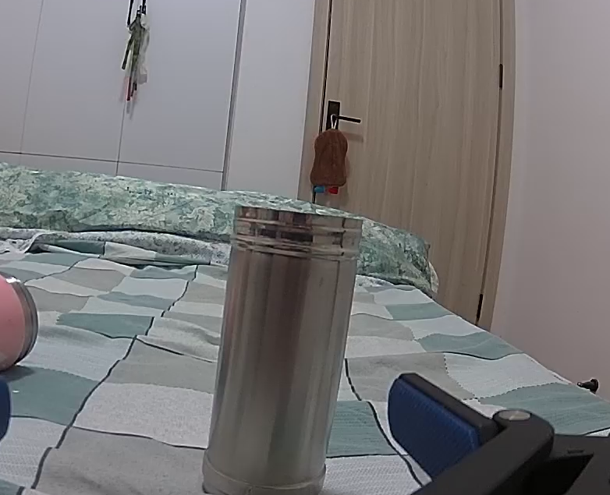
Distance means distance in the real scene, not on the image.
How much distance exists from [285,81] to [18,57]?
114.7cm

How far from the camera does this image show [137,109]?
7.356 ft

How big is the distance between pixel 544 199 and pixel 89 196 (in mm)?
1792

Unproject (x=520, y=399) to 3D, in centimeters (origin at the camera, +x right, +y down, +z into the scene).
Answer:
(17.3, 11.8, 42.7)

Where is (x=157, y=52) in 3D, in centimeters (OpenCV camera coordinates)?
(-58.8, -80.4, 223.8)

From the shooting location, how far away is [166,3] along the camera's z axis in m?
2.23

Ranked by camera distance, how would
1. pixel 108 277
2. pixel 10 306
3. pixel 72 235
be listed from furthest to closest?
pixel 72 235 > pixel 108 277 > pixel 10 306

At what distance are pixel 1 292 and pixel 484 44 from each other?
2487 millimetres

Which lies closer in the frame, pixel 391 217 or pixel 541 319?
pixel 541 319

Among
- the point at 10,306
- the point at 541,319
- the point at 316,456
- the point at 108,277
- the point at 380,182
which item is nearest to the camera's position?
the point at 316,456

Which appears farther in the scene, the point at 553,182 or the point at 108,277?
the point at 553,182

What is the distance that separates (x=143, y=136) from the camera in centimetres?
225.3

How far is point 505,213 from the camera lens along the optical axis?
2.49 m

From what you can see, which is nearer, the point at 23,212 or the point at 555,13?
the point at 23,212

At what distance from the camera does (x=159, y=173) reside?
2.27 meters

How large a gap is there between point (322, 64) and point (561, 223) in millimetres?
1152

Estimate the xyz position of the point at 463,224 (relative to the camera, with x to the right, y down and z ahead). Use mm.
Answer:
(692, -95, 2461)

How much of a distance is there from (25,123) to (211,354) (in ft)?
6.75

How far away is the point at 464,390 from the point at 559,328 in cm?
175.6

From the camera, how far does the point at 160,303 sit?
2.463 ft

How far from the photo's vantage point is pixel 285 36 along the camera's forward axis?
2307 mm

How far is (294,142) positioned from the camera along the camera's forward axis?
233.7 centimetres

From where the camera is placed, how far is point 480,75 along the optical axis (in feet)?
7.99
